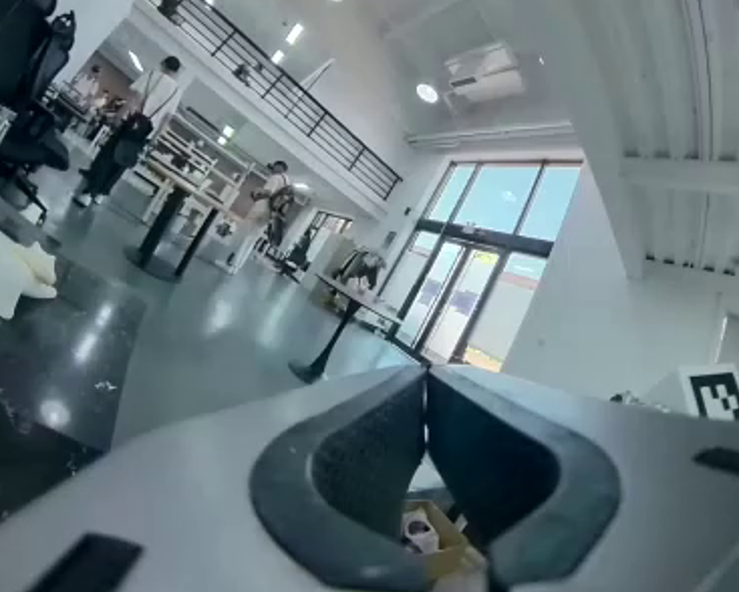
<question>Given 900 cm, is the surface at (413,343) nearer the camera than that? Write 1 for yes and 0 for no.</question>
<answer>1</answer>
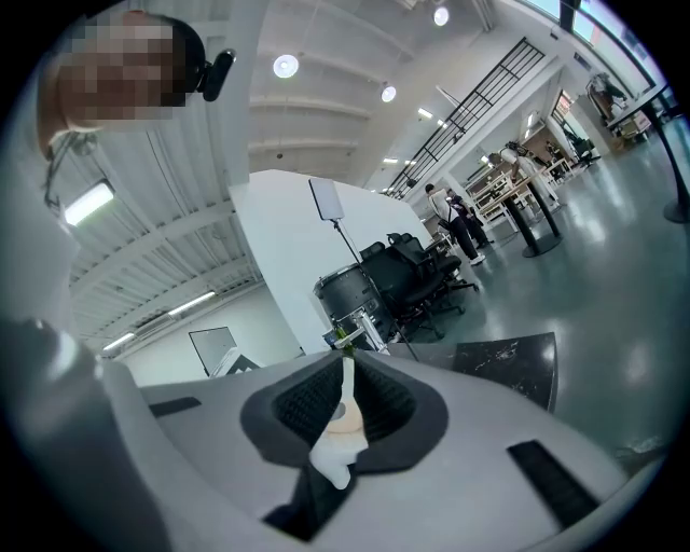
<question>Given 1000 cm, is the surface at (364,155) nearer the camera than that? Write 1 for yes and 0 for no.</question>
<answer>1</answer>
